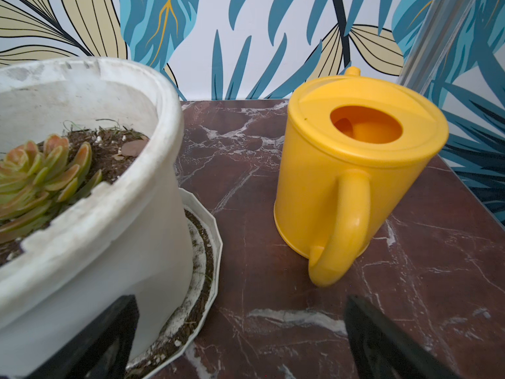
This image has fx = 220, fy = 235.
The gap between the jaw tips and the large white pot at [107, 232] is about 62 mm.
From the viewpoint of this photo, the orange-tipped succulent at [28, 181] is 110 mm away.
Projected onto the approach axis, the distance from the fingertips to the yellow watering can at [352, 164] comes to 50 mm.
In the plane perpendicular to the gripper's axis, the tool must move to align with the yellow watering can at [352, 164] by 61 mm to the right and 41 mm up.
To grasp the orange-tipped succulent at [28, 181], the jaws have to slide left.
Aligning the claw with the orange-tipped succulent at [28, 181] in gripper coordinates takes 106 mm to the left and 38 mm up.
